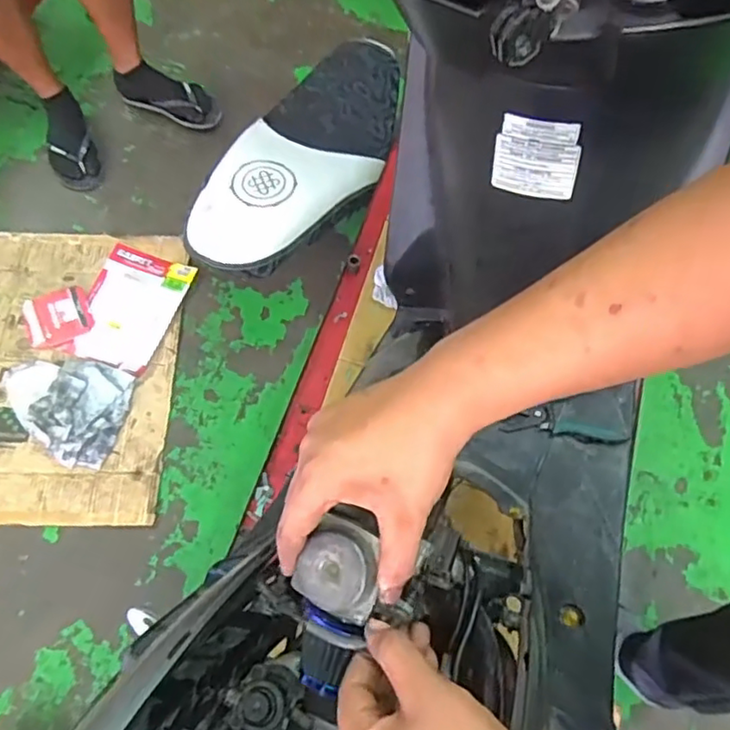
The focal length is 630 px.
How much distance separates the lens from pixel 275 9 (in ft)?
5.657

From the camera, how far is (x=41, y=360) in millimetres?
1266

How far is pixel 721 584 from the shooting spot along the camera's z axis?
115.8cm

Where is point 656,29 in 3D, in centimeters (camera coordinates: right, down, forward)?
(20.0, -23.0, 43.3)

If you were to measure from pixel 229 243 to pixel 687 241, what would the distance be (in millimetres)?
864

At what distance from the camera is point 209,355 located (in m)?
1.293

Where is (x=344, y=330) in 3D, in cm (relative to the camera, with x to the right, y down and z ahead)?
(-3.7, -6.3, 115.8)

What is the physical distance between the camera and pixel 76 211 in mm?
1438

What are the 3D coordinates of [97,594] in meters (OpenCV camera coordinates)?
(-0.461, 0.395, 1.085)

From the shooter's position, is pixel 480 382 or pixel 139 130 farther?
pixel 139 130

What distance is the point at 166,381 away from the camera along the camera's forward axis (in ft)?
4.129

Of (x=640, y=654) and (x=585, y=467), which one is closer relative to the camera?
(x=585, y=467)

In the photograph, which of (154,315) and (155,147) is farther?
(155,147)

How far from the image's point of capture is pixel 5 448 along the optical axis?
3.891 feet

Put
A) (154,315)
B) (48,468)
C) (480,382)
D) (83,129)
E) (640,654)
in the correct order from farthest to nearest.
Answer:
(83,129) → (154,315) → (48,468) → (640,654) → (480,382)

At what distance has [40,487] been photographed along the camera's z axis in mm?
1158

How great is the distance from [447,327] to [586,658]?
0.477m

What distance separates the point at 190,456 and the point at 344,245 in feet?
1.842

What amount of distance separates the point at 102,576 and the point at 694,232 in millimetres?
1089

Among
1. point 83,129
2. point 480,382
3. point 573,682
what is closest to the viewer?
point 480,382

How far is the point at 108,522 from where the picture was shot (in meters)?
1.134

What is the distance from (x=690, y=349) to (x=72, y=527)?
1100 millimetres

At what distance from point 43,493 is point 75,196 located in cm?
69.1
